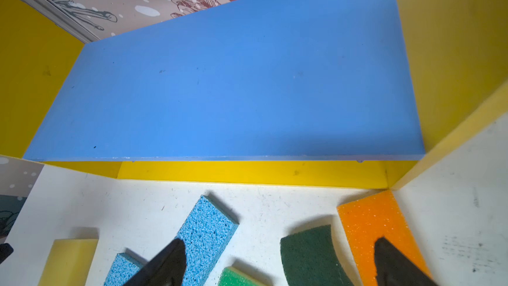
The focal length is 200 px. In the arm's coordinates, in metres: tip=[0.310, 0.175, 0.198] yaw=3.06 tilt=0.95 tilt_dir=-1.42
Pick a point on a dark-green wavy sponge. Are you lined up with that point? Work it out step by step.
Dark-green wavy sponge: at (313, 266)
Where the gripper would land if it went straight down: (319, 239)
Offset right in the image ≈ -0.010 m
Offset up in the image ≈ -0.026 m
Image right, in the arm's axes = (cos(yaw), sin(yaw)) = (cos(3.06), sin(3.06)) = (-0.997, 0.082)
Image up, in the arm's axes = (-sin(yaw), cos(yaw)) = (-0.082, -0.997)
Move = offset right * image right + offset up * image up = -0.010 * (-0.997, 0.082) + (-0.026) * (-0.082, -0.997) = (0.012, 0.025) m
Target = tip + move = (0.310, 0.175) + (0.012, 0.025) = (0.322, 0.200) m
Distance to move = sqrt(0.012^2 + 0.025^2) = 0.028 m
Lined up (within 0.02 m)? 0.028 >= 0.02, so no
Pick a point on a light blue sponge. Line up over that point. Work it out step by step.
Light blue sponge: at (207, 236)
Where the gripper would land if it went straight down: (319, 239)
Offset right in the image ≈ -0.165 m
Offset up in the image ≈ 0.003 m
Image right, in the arm's axes = (cos(yaw), sin(yaw)) = (cos(3.06), sin(3.06)) = (-0.997, 0.082)
Image up, in the arm's axes = (-sin(yaw), cos(yaw)) = (-0.082, -0.997)
Move = offset right * image right + offset up * image up = -0.165 * (-0.997, 0.082) + 0.003 * (-0.082, -0.997) = (0.164, -0.017) m
Target = tip + move = (0.310, 0.175) + (0.164, -0.017) = (0.474, 0.158) m
Distance to move = sqrt(0.164^2 + (-0.017)^2) = 0.165 m
Lined up to begin with (within 0.02 m)? 0.165 >= 0.02, so no
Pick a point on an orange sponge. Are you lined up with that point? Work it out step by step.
Orange sponge: at (371, 221)
Where the gripper would land if it went straight down: (319, 239)
Offset right in the image ≈ 0.062 m
Offset up in the image ≈ 0.017 m
Image right, in the arm's axes = (cos(yaw), sin(yaw)) = (cos(3.06), sin(3.06)) = (-0.997, 0.082)
Image up, in the arm's axes = (-sin(yaw), cos(yaw)) = (-0.082, -0.997)
Move = offset right * image right + offset up * image up = 0.062 * (-0.997, 0.082) + 0.017 * (-0.082, -0.997) = (-0.063, -0.012) m
Target = tip + move = (0.310, 0.175) + (-0.063, -0.012) = (0.247, 0.163) m
Distance to move = sqrt((-0.063)^2 + (-0.012)^2) = 0.064 m
Lined up (within 0.02 m)? 0.064 >= 0.02, so no
